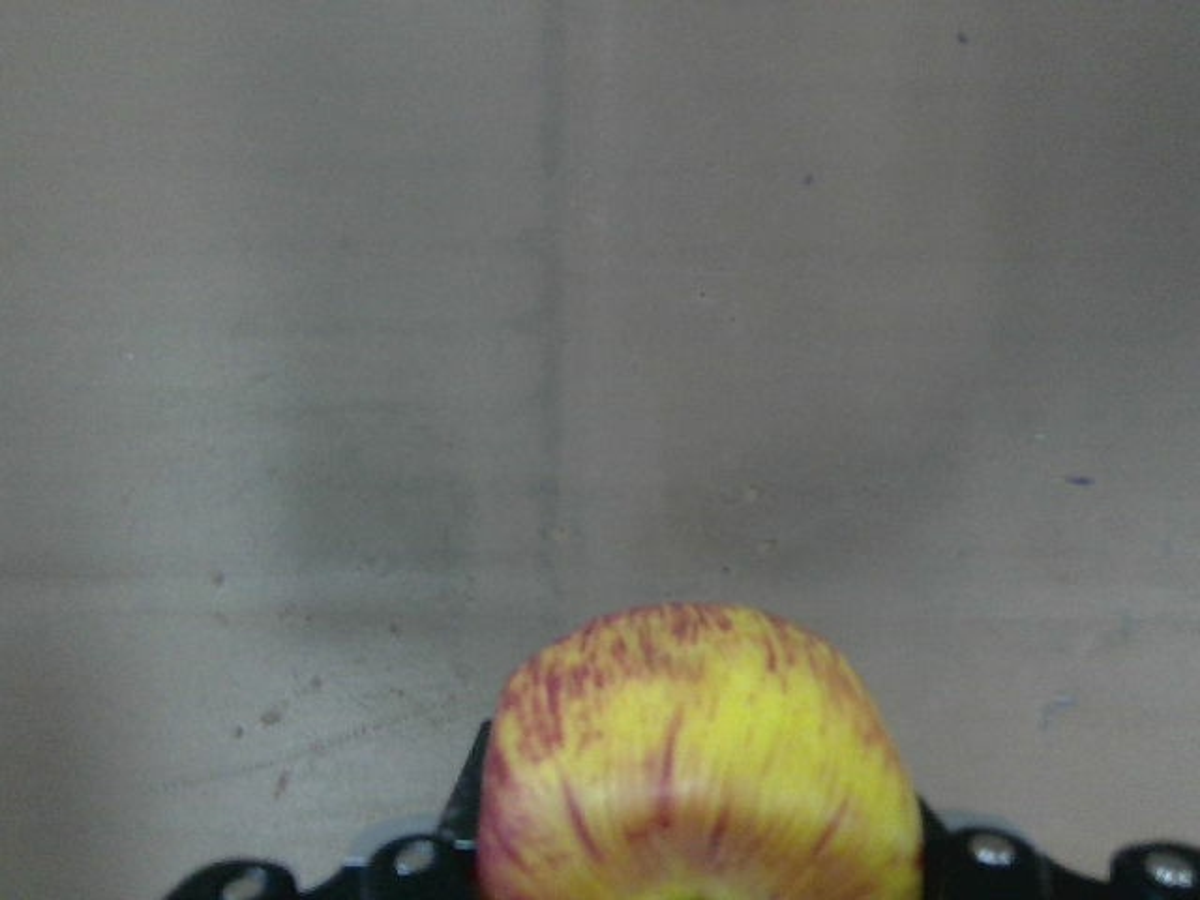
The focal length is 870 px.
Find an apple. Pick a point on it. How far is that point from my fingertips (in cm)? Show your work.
Where the fingertips would meet: pixel (670, 770), depth: about 16.0 cm
Apple: pixel (689, 750), depth: about 10.9 cm
Ahead = object depth - fingertip depth = 10.9 - 16.0 = -5.1 cm
Right of the fingertips: about -0.1 cm
Down from the fingertips: about -2.1 cm
Distance = sqrt(ahead^2 + right^2 + down^2) = sqrt((-5.1)^2 + (-0.1)^2 + (-2.1)^2) = 5.5 cm
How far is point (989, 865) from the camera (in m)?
0.106
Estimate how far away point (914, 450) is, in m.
0.218
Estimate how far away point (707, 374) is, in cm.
21.6
